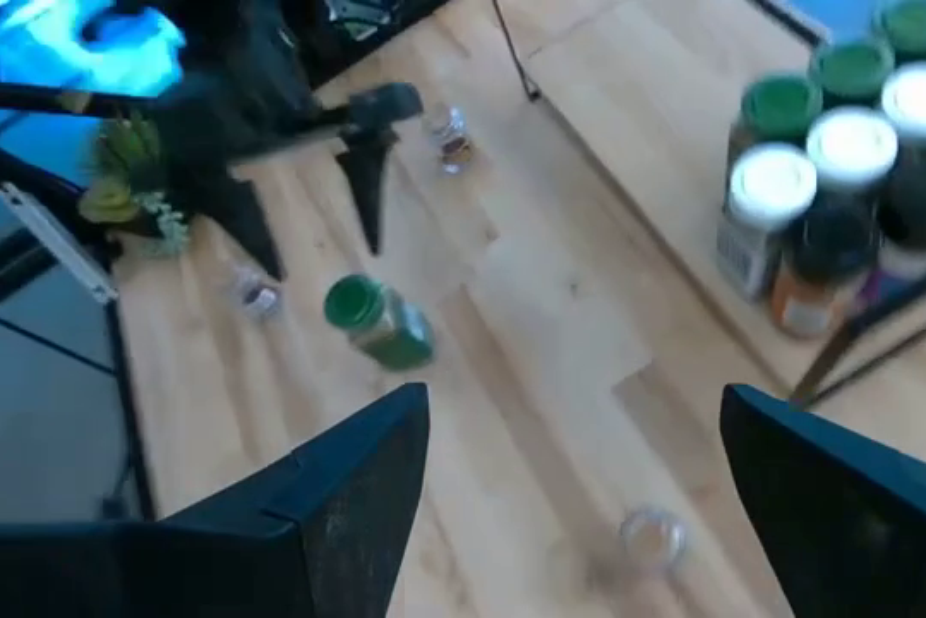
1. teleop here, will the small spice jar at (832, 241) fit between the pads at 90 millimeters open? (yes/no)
yes
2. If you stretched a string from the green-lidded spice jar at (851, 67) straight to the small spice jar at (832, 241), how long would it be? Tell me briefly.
The distance is about 115 millimeters.
